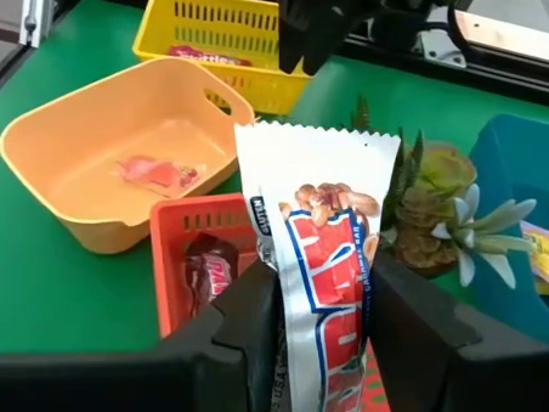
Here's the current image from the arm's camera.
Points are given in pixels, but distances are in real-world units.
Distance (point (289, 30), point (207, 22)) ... 5.5 inches
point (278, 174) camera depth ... 3.7 inches
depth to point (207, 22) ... 15.7 inches
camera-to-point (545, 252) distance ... 12.0 inches
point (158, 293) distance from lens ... 8.0 inches
